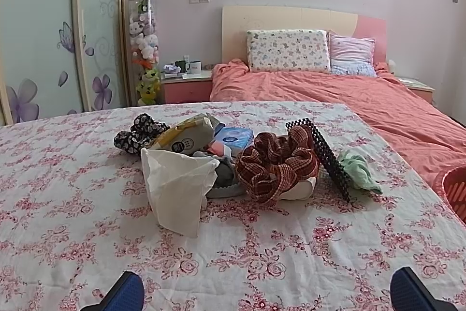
Using the black patterned scrunchie at <144, 129> as the anchor, say whether the green cloth at <354, 164> is right or left of it in the image.
=> right
To reach the black patterned scrunchie at <144, 129>, which is stationary, would the white tissue at <179, 181> move closer to the camera or farther from the camera?
=> farther
For the plaid scrunchie at <273, 164>, the stationary target, which direction must the black patterned scrunchie at <144, 129> be moved horizontally in the image?
=> right
is the plaid scrunchie at <273, 164> narrow enough for a gripper opening of 4 centimetres? Answer yes or no.
=> no
How must the white tissue at <179, 181> translate in the camera frame (left/right, up/down, forward/back) to arrive where the green cloth at <354, 164> is?
=> 19.0 centimetres to the right / 2.3 centimetres up / 6.7 centimetres forward
Judging by the image, which way, down or up, should the white tissue at <179, 181> go to reach the black patterned scrunchie at <144, 129>?
=> up
